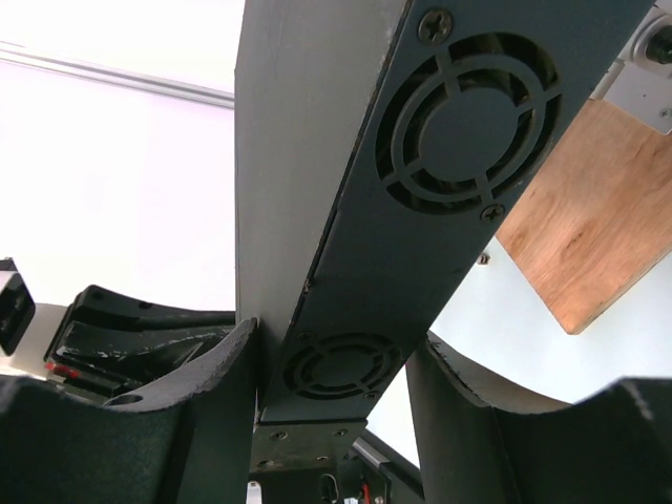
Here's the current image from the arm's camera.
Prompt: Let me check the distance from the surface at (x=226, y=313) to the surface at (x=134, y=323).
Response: 6.5 cm

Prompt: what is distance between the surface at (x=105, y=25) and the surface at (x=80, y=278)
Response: 50.8 cm

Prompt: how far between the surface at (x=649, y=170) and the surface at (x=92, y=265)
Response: 95.1 cm

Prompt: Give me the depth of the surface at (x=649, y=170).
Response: 31.9 cm

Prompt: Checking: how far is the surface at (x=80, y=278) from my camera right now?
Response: 85.8 cm

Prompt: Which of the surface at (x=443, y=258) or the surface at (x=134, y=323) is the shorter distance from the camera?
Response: the surface at (x=443, y=258)

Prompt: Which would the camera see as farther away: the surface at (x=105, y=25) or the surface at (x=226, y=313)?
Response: the surface at (x=105, y=25)

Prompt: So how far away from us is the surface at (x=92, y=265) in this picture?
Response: 86.8 cm

